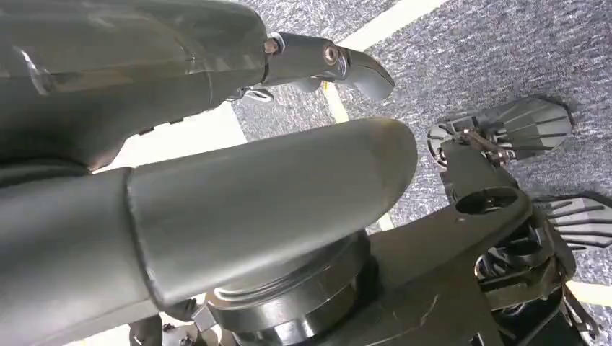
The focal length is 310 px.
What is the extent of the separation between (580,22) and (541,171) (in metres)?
0.219

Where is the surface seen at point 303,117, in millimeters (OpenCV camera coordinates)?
(-21, -153, 831)

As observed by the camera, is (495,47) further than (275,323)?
Yes

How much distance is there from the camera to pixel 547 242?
0.202 meters

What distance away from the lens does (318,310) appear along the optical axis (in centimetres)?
16.7

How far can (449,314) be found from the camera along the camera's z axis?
18.2 cm

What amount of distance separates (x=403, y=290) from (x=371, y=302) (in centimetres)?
2.0

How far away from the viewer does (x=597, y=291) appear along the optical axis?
0.509 meters

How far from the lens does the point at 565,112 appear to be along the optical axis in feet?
1.443

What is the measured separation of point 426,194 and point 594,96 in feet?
1.078

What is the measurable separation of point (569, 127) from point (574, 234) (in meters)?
0.178

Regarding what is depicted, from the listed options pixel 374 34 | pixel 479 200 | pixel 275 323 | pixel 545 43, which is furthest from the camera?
pixel 374 34

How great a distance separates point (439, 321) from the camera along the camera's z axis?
7.05 inches

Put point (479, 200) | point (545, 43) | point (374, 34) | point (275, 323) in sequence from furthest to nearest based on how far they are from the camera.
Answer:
point (374, 34), point (545, 43), point (479, 200), point (275, 323)

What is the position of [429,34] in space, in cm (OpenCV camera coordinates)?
(20.5, -24.4, 53.6)

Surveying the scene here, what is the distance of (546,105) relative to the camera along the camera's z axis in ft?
1.484

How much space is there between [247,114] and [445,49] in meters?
0.627

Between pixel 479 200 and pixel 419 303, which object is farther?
pixel 479 200

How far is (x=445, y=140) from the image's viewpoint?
570mm

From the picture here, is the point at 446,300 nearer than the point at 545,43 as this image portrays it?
Yes

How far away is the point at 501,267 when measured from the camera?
0.216m

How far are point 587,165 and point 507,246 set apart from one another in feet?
1.206

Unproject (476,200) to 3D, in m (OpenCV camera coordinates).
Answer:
(0.138, 0.022, 0.258)
